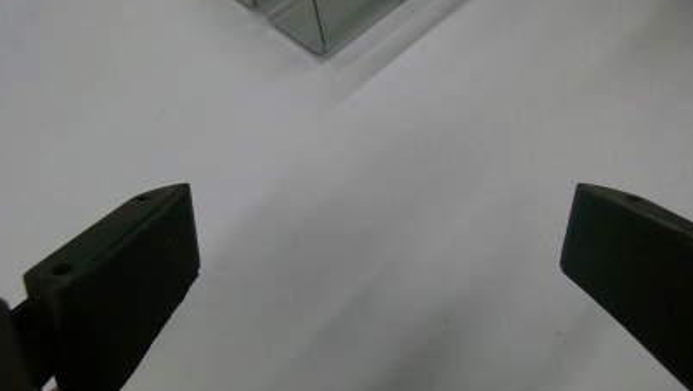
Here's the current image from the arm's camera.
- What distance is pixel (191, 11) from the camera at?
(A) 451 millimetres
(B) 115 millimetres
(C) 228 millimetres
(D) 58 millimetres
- (C) 228 millimetres
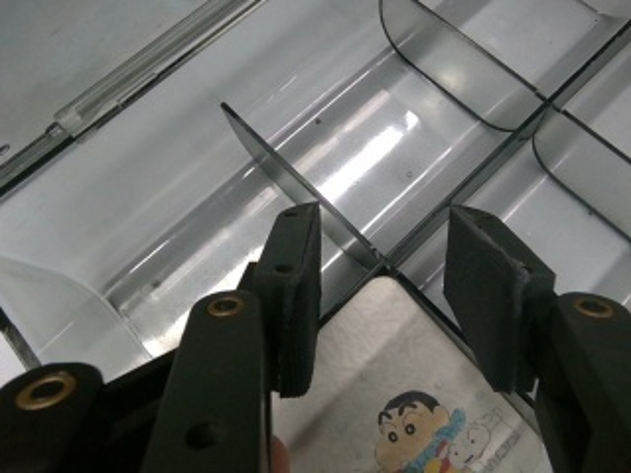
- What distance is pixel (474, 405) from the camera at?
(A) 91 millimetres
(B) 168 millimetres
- (A) 91 millimetres
